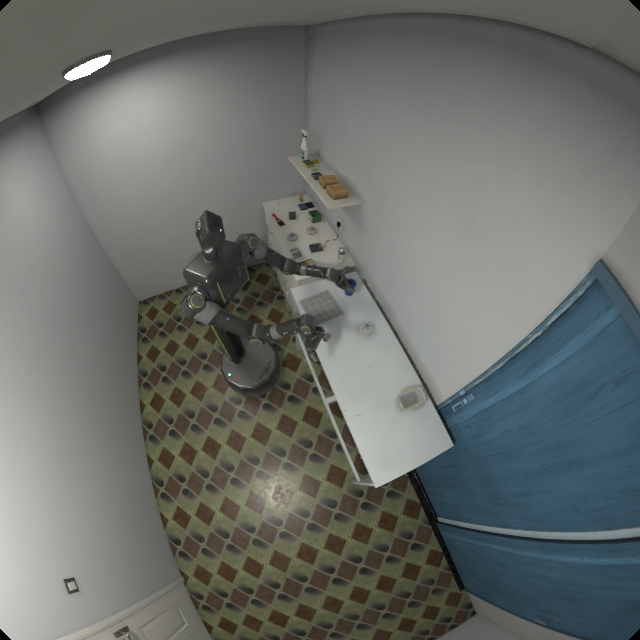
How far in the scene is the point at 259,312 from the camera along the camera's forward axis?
110.37 inches

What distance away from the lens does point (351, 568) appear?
1480 mm

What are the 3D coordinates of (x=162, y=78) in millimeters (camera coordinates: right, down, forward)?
(-1178, -1807, 1163)

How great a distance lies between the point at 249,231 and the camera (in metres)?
2.763

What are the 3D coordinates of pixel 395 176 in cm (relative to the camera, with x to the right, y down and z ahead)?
(38.5, -73.3, 119.6)

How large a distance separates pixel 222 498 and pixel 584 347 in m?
2.467

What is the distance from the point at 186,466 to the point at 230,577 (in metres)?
1.064

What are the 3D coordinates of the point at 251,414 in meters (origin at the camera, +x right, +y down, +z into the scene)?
(-0.603, 0.831, 2.206)

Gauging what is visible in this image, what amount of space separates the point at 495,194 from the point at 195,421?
2608 millimetres

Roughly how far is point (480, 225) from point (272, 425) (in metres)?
2.093

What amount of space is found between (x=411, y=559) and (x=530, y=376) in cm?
192.6

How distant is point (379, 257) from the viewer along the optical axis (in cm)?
164.6

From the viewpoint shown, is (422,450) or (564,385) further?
(422,450)

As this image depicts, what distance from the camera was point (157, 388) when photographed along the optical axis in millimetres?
2264

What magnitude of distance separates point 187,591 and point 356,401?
7.518 ft

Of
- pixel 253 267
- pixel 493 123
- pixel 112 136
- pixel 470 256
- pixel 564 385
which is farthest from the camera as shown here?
pixel 253 267

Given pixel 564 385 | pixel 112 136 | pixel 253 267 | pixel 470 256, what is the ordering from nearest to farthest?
pixel 564 385, pixel 470 256, pixel 112 136, pixel 253 267

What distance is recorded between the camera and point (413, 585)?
1.349 meters

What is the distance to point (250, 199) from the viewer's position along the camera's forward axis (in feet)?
8.016

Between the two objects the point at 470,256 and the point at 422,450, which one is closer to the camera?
the point at 470,256

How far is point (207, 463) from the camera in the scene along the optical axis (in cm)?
192.9

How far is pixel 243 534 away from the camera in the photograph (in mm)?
1614

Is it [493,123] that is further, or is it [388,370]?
[388,370]
